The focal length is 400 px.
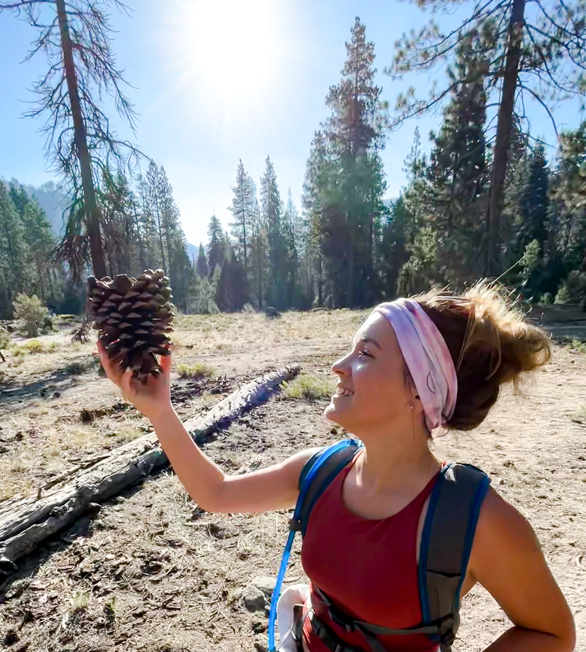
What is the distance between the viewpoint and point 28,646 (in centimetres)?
227

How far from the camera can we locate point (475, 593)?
105 inches

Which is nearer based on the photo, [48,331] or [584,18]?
[584,18]

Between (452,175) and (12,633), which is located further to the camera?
(452,175)

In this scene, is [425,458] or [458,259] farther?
[458,259]

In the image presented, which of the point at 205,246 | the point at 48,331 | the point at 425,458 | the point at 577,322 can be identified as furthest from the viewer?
the point at 205,246

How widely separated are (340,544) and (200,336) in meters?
16.0

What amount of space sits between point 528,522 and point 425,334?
21.6 inches

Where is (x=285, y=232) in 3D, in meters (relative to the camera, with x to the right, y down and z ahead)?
(-0.93, -11.81, 50.03)

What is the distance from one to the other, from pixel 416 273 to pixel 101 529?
2235cm

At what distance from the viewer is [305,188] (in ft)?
126

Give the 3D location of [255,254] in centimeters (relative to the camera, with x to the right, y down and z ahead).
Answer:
(-485, -911, 5088)

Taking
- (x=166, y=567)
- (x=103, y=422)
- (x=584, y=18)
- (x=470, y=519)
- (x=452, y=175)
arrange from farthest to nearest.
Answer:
(x=452, y=175), (x=584, y=18), (x=103, y=422), (x=166, y=567), (x=470, y=519)

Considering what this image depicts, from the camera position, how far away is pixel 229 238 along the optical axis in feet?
199

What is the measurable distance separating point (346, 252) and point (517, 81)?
22361 millimetres

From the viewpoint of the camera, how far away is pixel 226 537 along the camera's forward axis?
325 centimetres

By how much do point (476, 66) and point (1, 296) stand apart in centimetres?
4702

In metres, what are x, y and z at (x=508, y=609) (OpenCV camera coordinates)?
(0.58, 0.77, 1.08)

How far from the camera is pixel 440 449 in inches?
185

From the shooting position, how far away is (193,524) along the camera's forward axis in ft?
11.0

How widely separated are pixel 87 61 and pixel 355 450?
11349 mm

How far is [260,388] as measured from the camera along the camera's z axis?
693cm

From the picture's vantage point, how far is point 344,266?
34688mm
